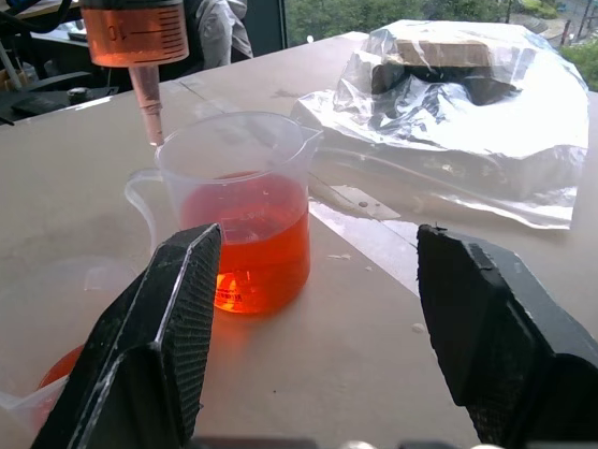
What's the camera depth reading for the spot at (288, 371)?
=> 242 millimeters
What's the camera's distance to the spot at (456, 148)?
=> 360 millimeters
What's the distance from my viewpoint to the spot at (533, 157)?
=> 348 millimeters
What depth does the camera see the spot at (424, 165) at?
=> 369 millimeters
